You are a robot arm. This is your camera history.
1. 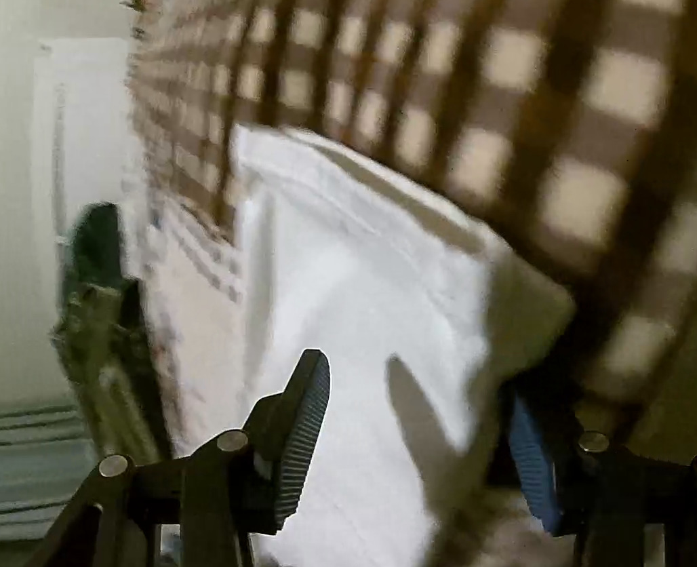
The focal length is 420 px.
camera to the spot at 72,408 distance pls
2.94 m.

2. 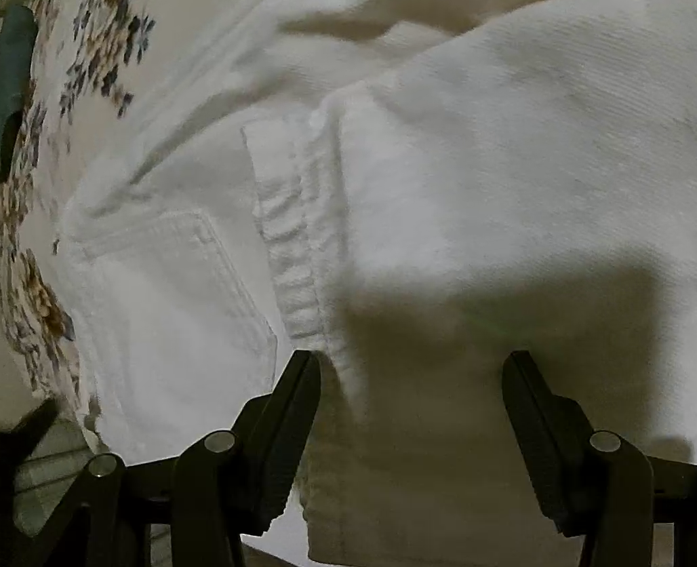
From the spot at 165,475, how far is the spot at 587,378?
0.11 m.

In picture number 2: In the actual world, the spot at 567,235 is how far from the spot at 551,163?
0.02 m.

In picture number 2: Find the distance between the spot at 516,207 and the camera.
0.10 m.

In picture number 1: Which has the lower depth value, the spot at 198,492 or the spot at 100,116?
The spot at 198,492.

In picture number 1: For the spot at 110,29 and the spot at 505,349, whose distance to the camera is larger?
The spot at 110,29.

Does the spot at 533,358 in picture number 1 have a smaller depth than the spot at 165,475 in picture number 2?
No.

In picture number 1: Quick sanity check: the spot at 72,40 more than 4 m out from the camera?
No.

